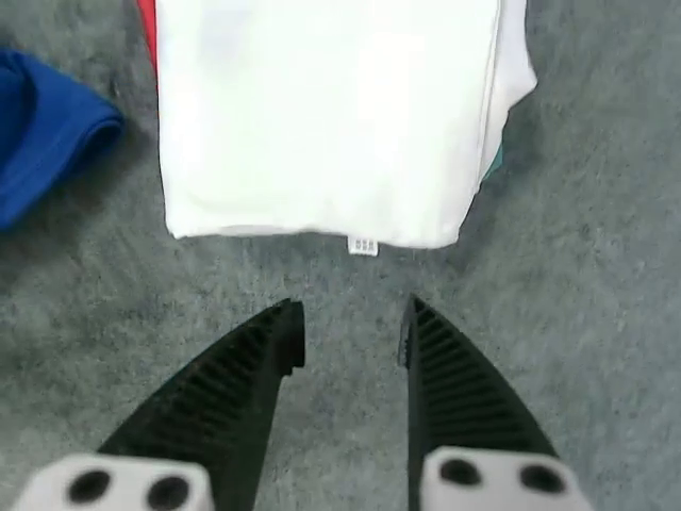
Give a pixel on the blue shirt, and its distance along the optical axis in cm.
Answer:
(48, 139), 24.0 cm

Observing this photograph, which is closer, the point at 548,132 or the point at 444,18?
the point at 444,18

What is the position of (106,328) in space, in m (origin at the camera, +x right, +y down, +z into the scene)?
(-0.128, 0.045, 0.273)

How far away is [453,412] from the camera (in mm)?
92

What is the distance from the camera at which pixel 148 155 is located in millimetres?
266

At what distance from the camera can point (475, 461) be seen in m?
0.078

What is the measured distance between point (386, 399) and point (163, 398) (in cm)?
22.7

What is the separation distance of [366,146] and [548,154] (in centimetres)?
14.1

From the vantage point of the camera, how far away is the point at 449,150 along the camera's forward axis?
0.227 metres

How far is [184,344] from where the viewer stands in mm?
279

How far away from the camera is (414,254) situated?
29.3 cm

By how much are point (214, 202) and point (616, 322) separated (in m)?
0.272

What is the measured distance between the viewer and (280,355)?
0.121 m

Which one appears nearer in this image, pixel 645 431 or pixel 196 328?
pixel 196 328

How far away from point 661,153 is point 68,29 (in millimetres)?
359

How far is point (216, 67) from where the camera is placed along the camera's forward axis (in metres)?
0.218

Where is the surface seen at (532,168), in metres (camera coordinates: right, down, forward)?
(0.123, -0.050, 0.301)

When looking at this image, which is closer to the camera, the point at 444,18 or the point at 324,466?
the point at 444,18
